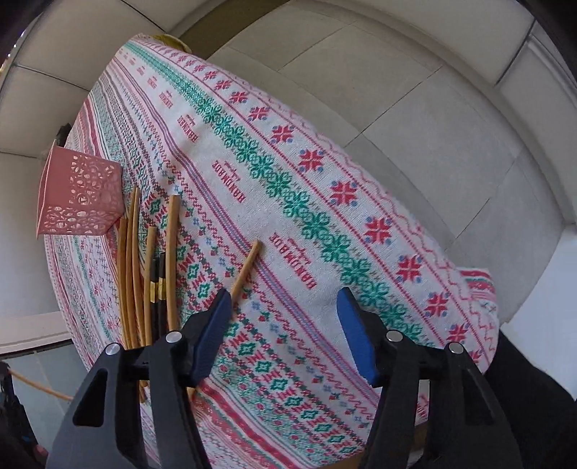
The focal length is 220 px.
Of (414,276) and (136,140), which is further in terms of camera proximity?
(136,140)

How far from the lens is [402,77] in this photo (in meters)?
0.38

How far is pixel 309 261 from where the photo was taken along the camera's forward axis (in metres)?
0.13

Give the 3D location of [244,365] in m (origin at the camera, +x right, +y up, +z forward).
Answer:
(-0.030, -0.097, 0.147)

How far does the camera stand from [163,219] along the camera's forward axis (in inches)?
6.89

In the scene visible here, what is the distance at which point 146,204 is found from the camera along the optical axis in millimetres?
175

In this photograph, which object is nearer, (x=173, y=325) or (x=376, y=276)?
(x=376, y=276)

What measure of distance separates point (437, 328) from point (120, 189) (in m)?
0.32

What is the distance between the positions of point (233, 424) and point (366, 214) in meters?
0.22

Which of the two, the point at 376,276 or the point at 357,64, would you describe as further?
the point at 357,64

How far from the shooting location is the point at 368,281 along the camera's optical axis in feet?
0.38

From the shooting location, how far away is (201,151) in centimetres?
15.8

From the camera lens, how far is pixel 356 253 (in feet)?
0.39

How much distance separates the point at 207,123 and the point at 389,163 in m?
0.38

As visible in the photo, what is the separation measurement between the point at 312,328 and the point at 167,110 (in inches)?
9.37

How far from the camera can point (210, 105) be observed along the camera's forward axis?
0.513 feet

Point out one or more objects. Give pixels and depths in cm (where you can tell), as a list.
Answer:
- single chopstick (247, 265): 14.1 cm
- pink basket (79, 194)

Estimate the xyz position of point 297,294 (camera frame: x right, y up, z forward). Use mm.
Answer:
(8, -34, 132)
